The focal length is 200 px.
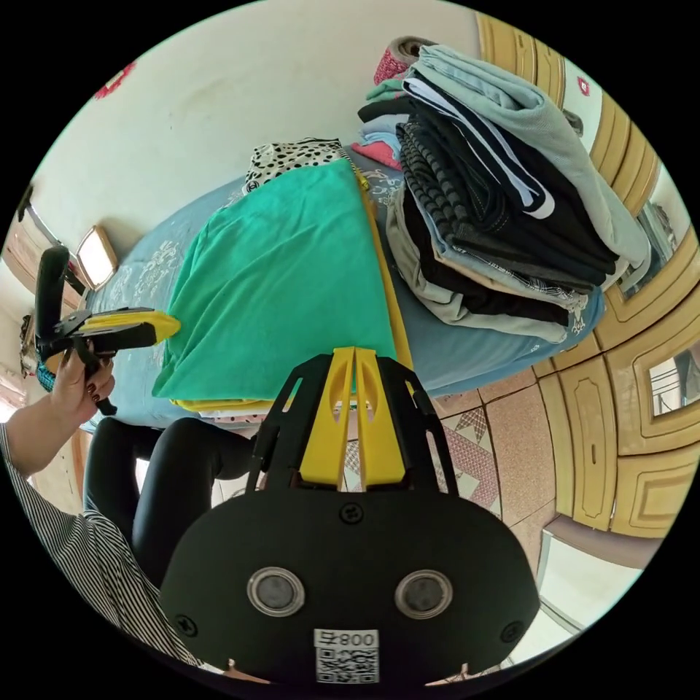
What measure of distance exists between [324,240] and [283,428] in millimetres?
218

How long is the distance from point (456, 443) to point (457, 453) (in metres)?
0.041

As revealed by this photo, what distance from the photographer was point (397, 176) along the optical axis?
19.83 inches

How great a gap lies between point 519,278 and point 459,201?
134 mm

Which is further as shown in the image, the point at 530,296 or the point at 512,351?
the point at 512,351

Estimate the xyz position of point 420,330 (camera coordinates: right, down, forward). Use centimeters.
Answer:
(10.0, -3.8, 29.1)

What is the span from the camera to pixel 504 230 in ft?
0.434

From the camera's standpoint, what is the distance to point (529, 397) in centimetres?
69.6

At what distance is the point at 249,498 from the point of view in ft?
0.149

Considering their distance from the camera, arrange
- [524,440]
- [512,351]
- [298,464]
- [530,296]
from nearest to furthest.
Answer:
[298,464] → [530,296] → [512,351] → [524,440]

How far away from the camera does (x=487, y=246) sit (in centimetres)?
16.4

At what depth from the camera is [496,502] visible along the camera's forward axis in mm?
567

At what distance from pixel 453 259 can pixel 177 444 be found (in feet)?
2.015

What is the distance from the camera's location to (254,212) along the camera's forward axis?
0.841 ft

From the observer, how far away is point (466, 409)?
2.420ft

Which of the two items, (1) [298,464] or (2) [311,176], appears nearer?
(1) [298,464]

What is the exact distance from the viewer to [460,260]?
0.655 ft

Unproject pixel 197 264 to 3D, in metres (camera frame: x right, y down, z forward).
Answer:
(-0.233, -0.138, 0.238)

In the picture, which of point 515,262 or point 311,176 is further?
point 311,176

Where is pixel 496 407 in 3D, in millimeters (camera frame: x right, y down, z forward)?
(600, 212, 716)

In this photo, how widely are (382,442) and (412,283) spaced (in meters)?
0.263

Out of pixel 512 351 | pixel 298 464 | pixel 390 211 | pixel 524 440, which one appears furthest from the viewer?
pixel 524 440

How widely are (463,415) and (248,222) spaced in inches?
35.04
